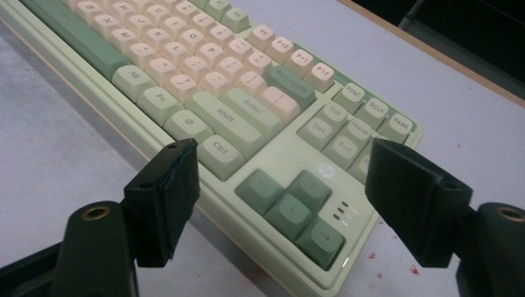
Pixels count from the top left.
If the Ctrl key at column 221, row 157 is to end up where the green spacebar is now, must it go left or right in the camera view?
left

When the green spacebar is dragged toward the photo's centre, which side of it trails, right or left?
left

